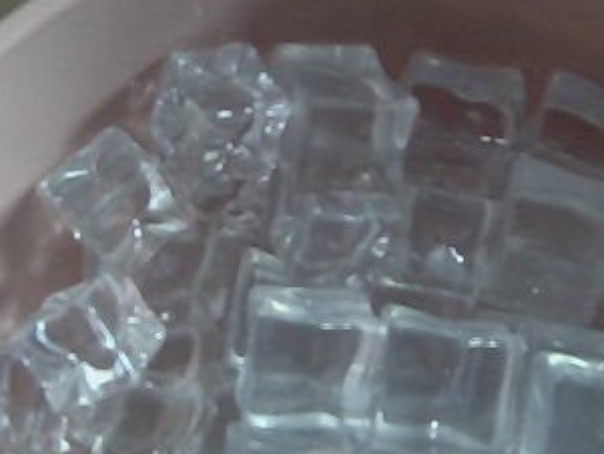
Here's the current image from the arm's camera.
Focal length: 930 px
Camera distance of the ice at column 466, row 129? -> 17.7 cm
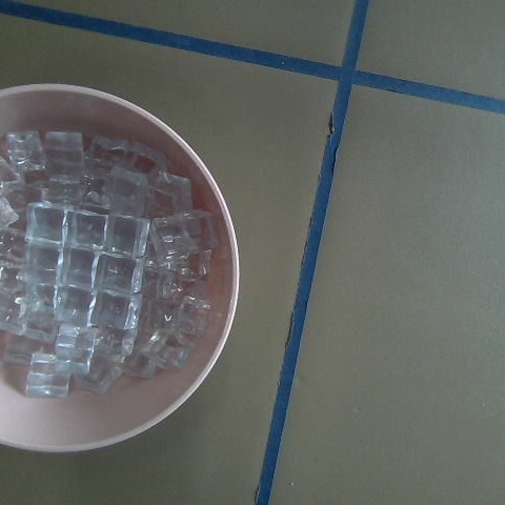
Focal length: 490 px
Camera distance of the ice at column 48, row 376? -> 31.2 cm
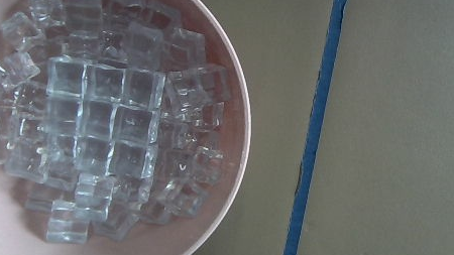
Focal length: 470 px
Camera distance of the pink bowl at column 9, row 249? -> 28.9 cm
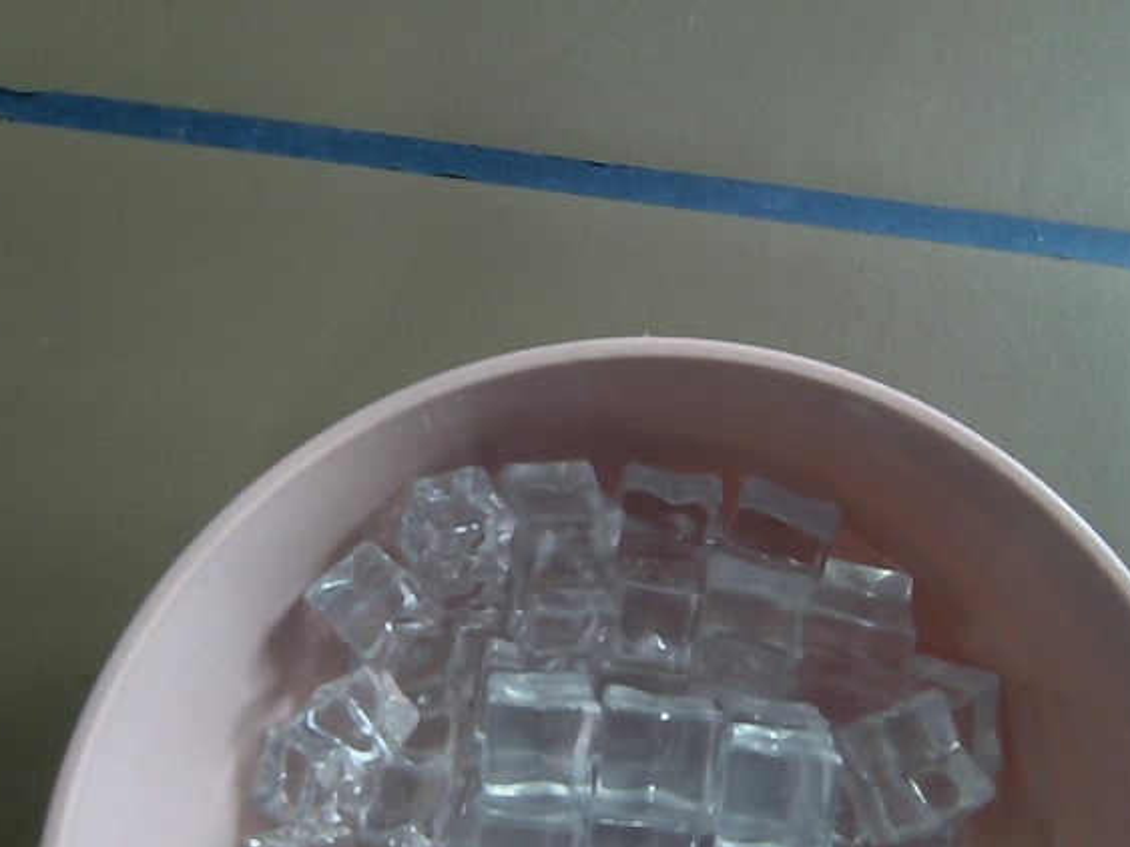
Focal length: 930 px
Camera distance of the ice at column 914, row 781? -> 19.4 cm
